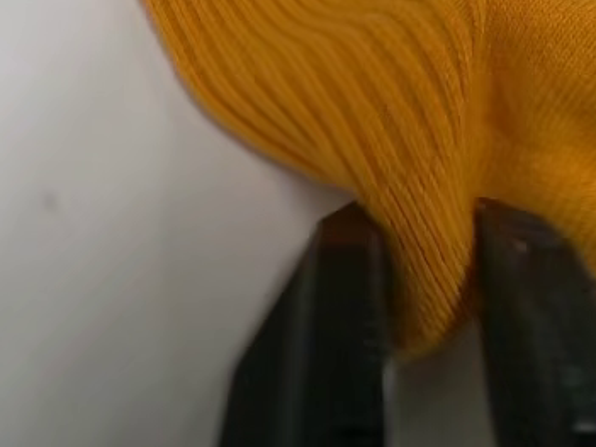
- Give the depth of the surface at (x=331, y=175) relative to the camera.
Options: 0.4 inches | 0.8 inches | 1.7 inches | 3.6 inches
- 3.6 inches
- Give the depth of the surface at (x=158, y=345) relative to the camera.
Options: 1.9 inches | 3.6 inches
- 3.6 inches
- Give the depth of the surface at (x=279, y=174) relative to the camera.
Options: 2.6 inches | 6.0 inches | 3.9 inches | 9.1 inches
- 3.9 inches
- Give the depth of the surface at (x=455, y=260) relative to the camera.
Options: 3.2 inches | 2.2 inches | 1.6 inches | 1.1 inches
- 3.2 inches
